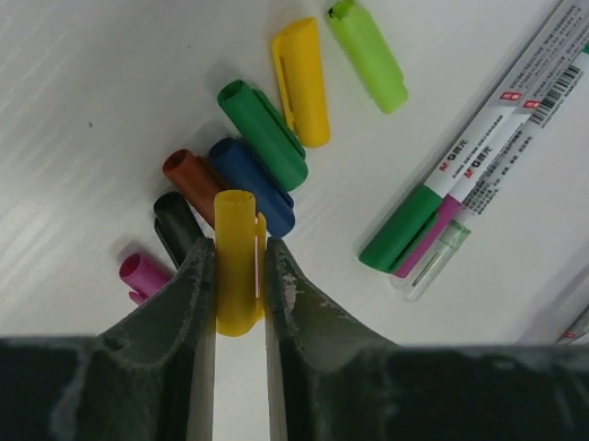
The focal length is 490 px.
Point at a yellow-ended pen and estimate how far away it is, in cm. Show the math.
Position in the image: (239, 222)
Opposite edges: (239, 190), (239, 335)
Size in the image = 335 - 190 = 145 px
Real size: about 4.0 cm
Distance = focal length * real size / size in the image = 490 * 4.0 / 145 = 13.5 cm
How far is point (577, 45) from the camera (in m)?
0.191
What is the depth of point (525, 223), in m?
0.244
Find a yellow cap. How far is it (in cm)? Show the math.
Position in the image: (295, 44)
Opposite edges: (293, 22), (306, 146)
Size in the image = sqrt((306 - 293)^2 + (146 - 22)^2) = 125 px
Real size: about 4.0 cm
Distance = focal length * real size / size in the image = 490 * 4.0 / 125 = 15.7 cm
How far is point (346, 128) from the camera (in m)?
0.178
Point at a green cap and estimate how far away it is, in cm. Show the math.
Position in the image: (352, 24)
Opposite edges: (352, 64), (386, 44)
Size in the image = sqrt((386 - 352)^2 + (64 - 44)^2) = 39 px
Real size: about 1.3 cm
Distance = focal length * real size / size in the image = 490 * 1.3 / 39 = 16.3 cm
